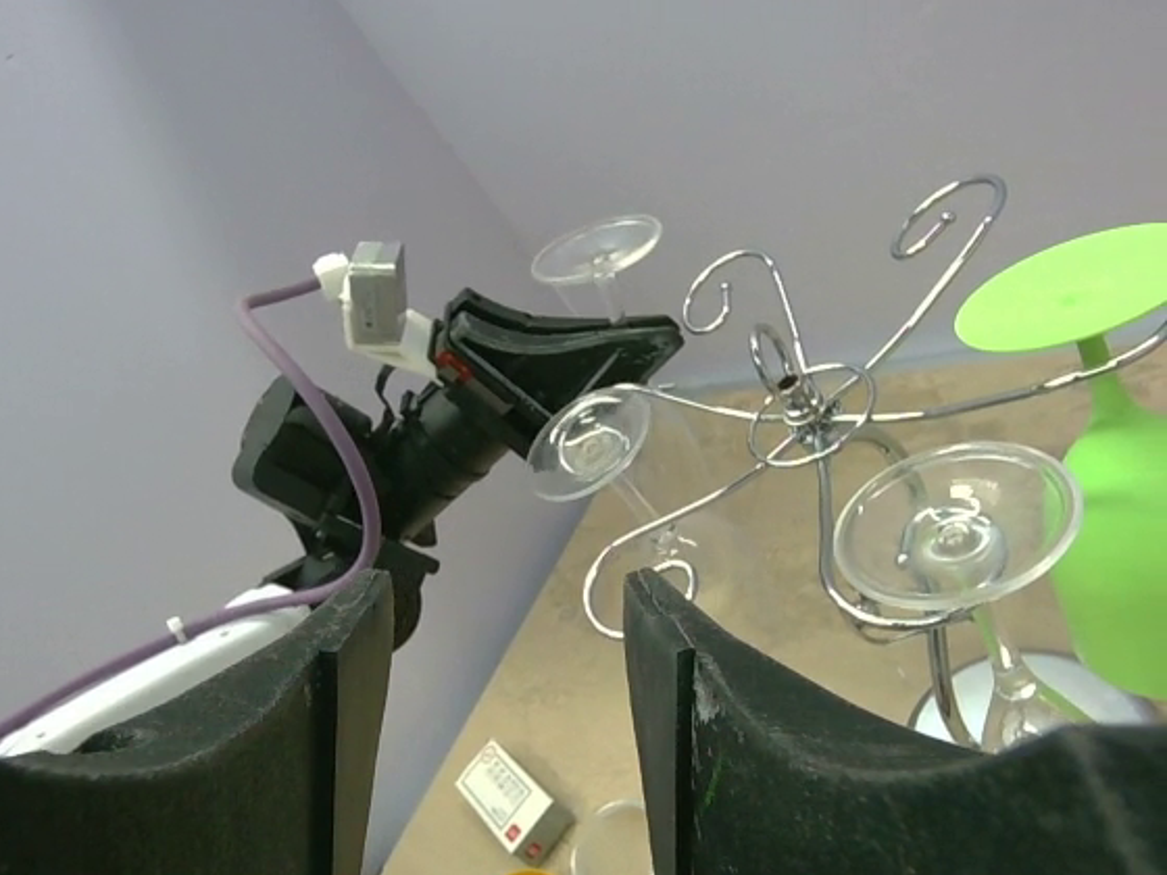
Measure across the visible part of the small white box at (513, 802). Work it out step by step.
Real span ≈ 5.6 cm
Edges: (489, 827), (534, 781)
Apparent span = √((534 − 489)² + (827 − 781)²) = 64 px
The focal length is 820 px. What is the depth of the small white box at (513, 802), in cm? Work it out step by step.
Depth = focal length × real span / apparent span = 820 × 5.6 / 64 = 71.8 cm
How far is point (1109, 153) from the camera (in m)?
0.587
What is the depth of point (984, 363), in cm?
74.1
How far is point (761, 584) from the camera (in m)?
0.735
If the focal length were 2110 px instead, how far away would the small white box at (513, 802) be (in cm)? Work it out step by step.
Depth = focal length × real span / apparent span = 2110 × 5.6 / 64 = 184.6 cm
